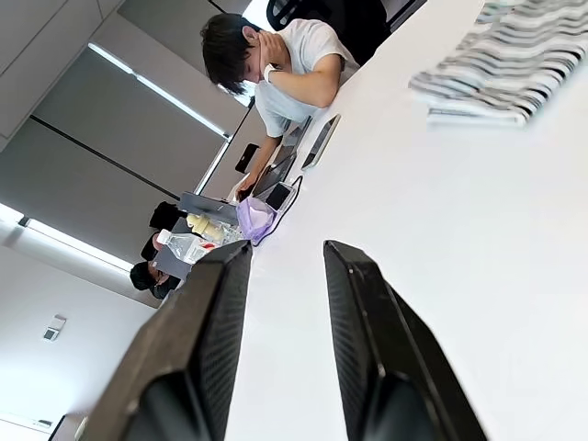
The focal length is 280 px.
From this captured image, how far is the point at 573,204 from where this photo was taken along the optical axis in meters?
0.18

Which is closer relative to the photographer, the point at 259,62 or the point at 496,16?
the point at 496,16

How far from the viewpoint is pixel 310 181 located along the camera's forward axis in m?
0.66

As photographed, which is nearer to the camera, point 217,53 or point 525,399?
point 525,399

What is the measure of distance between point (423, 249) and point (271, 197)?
1.942ft

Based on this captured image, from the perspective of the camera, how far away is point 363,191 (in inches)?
16.49

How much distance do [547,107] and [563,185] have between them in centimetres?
8.8

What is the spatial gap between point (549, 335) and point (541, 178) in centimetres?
11.9

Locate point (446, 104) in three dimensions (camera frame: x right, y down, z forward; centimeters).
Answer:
(18.9, -16.6, 35.2)

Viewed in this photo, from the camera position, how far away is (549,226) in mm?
186

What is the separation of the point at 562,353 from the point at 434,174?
0.686 ft

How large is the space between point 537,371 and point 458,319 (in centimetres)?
5.5

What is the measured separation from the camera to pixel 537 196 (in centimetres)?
20.4

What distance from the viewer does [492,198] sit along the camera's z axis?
0.23 meters

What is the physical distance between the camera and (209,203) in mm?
810

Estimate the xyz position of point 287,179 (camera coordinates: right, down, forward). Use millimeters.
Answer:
(-29, -172, 855)

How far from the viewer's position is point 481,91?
312 mm

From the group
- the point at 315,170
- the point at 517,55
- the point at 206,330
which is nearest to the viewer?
the point at 206,330

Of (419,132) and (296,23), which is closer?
(419,132)

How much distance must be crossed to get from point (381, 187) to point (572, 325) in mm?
261

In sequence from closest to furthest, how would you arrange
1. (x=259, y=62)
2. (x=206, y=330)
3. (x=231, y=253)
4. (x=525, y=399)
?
(x=206, y=330)
(x=231, y=253)
(x=525, y=399)
(x=259, y=62)

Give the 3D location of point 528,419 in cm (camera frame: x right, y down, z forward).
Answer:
(12.2, 9.7, 14.4)

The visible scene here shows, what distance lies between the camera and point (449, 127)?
0.33 metres
